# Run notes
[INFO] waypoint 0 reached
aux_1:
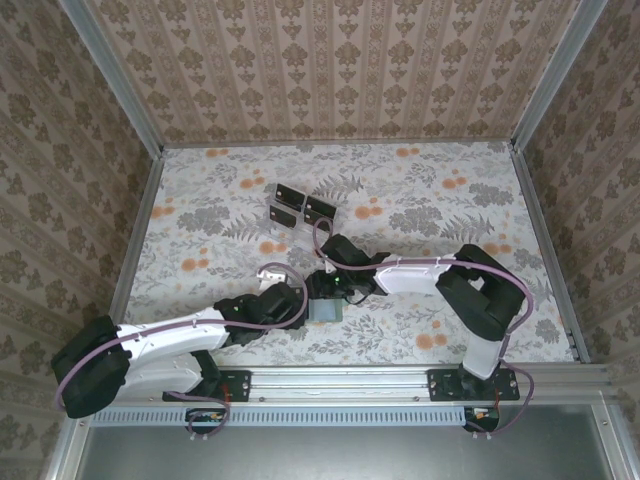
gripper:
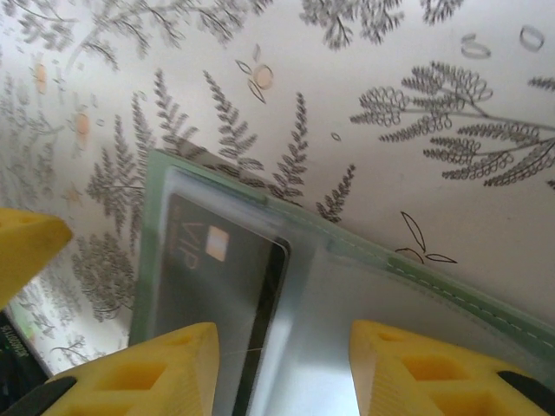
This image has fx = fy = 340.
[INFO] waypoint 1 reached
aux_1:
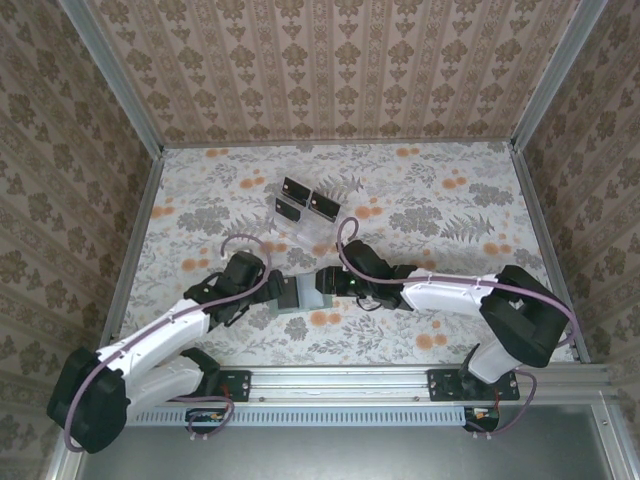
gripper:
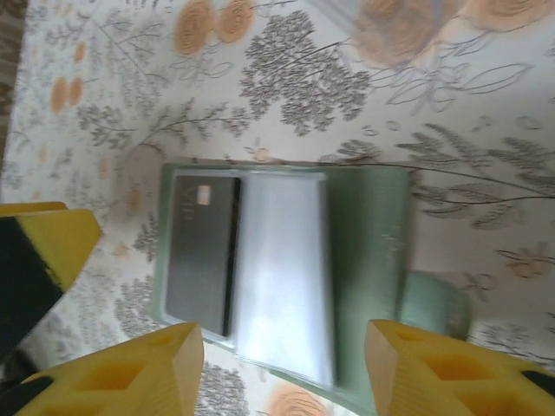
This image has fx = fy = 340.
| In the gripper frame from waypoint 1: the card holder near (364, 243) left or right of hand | right |
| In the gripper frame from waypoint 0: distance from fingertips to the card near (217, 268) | 4.3 cm |
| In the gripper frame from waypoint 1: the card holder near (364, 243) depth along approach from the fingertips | 5.6 cm |
